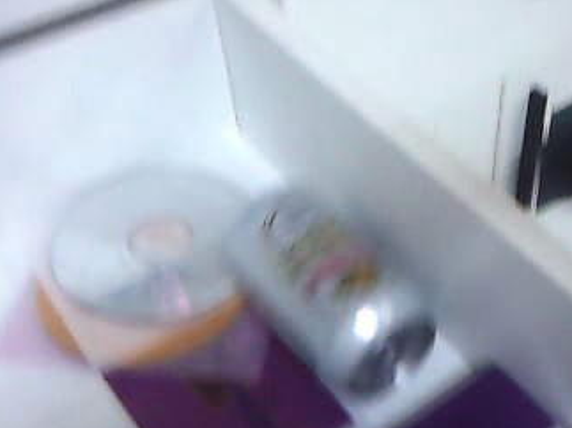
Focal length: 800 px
(1) Distance of the CD from the lens? Roughly is fine.
Solution: approx. 46 cm
(2) For a 6 cm opening, is the CD narrow enough? Answer yes or no.
Solution: no
